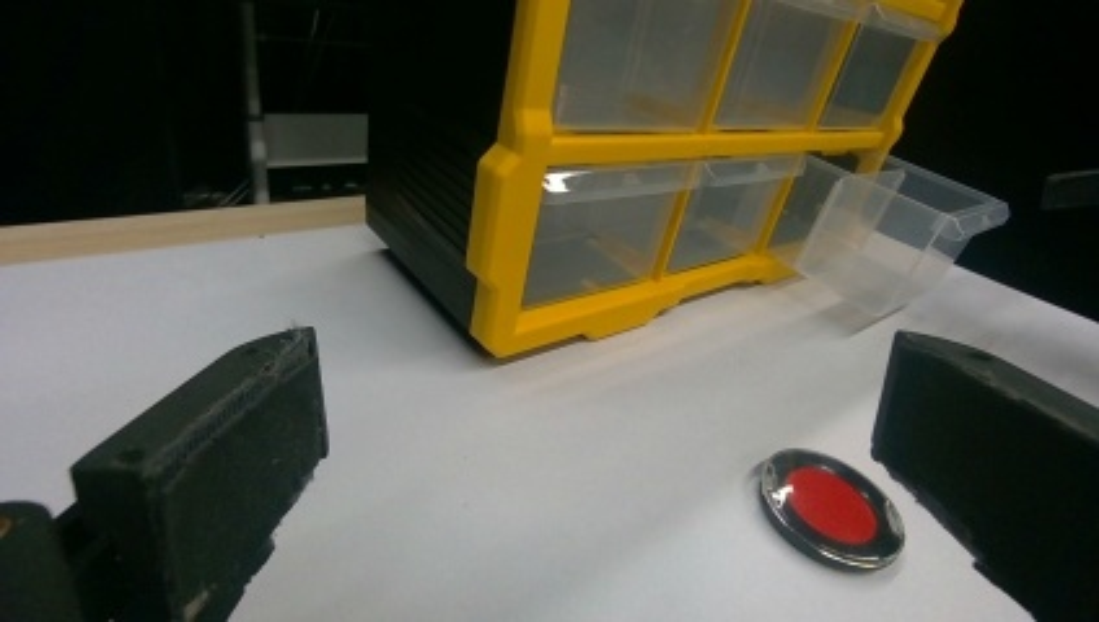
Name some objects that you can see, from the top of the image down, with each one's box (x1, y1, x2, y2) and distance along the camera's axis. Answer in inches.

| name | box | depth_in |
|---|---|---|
| yellow drawer cabinet | [368, 0, 1008, 358] | 10.0 |
| clear plastic drawer | [555, 0, 736, 132] | 10.2 |
| clear plastic drawer | [715, 0, 858, 130] | 13.0 |
| clear plastic drawer | [819, 5, 941, 130] | 15.8 |
| clear plastic drawer | [669, 156, 804, 272] | 15.2 |
| clear plastic drawer | [793, 158, 1008, 316] | 14.6 |
| clear plastic drawer | [524, 163, 692, 306] | 12.3 |
| red and black disc | [759, 448, 905, 570] | 9.8 |

